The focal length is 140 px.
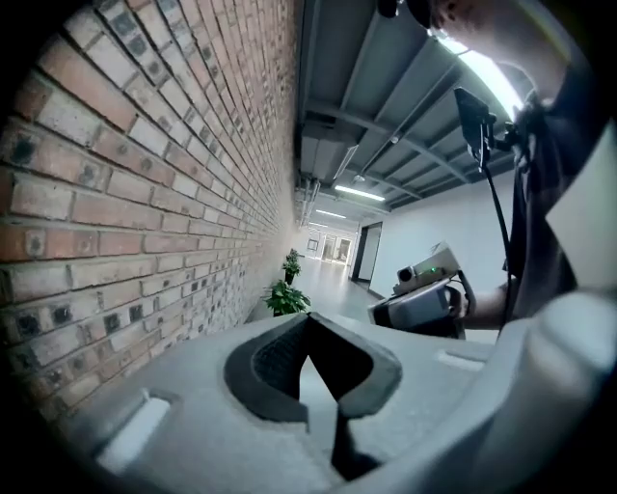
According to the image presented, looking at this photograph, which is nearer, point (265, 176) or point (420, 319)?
point (420, 319)

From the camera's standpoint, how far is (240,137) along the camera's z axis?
0.576 metres

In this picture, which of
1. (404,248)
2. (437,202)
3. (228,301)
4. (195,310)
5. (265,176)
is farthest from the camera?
(404,248)

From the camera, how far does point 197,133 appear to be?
32.1 cm

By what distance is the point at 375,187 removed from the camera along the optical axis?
321.4 centimetres

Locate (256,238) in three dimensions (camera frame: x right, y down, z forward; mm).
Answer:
(-485, -36, 1337)

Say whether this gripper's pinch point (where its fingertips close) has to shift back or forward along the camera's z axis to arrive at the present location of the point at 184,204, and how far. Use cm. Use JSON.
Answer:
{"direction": "forward", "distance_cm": 26.5}

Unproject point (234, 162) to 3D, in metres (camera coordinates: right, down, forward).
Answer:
(-0.353, -0.387, 0.609)

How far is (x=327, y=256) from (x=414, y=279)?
3.873 m

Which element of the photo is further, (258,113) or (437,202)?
(437,202)

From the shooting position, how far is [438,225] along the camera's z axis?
2342 mm

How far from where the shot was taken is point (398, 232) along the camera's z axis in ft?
11.567

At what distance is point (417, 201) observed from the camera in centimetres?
299.0

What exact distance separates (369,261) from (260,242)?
3698 millimetres

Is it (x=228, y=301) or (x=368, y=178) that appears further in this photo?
(x=368, y=178)

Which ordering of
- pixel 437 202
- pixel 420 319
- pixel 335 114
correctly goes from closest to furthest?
1. pixel 420 319
2. pixel 335 114
3. pixel 437 202

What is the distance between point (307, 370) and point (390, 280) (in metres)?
3.188

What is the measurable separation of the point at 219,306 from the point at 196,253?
0.444 metres

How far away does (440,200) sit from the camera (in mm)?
2343

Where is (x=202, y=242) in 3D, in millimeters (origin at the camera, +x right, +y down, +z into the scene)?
(-432, 0, 524)

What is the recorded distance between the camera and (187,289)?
0.455m

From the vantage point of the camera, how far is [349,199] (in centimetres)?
379.2

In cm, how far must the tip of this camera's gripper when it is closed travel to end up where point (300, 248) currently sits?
389.5

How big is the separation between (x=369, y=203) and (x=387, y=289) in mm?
2420

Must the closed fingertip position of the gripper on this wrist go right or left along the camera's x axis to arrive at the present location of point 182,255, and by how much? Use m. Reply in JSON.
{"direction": "left", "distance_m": 0.439}

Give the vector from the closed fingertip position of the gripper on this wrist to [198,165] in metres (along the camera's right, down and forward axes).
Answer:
(-0.373, -0.310, 0.273)

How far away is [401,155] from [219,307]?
10.020 feet
